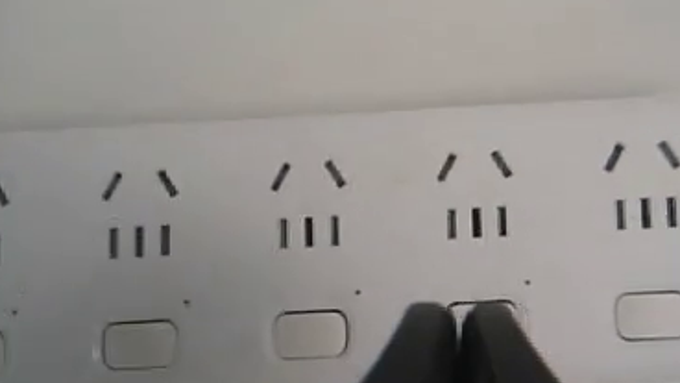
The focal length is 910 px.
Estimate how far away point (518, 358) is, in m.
0.099
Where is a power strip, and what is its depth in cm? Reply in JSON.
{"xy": [145, 265], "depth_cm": 22.9}
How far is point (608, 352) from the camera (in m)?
0.222
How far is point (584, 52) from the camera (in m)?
0.257
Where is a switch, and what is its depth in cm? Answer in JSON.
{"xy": [645, 315], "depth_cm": 22.2}
